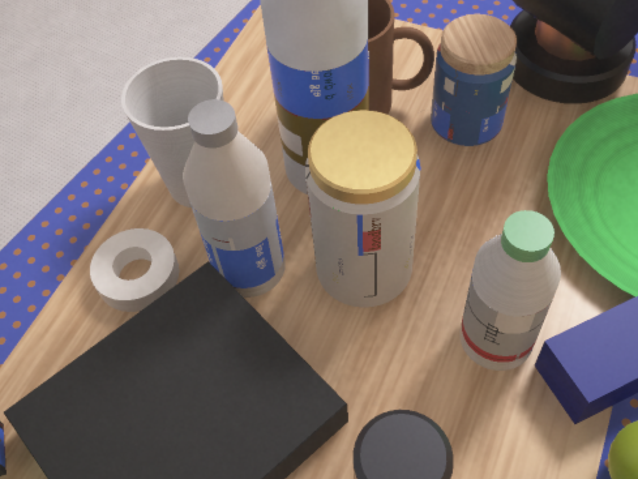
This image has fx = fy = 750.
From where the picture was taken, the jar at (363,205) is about 48.3 centimeters away.
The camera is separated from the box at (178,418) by 51.5 centimeters.
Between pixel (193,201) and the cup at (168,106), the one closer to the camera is pixel (193,201).
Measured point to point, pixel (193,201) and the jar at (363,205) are 11.9 centimeters apart.
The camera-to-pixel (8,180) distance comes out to 182.3 centimeters.
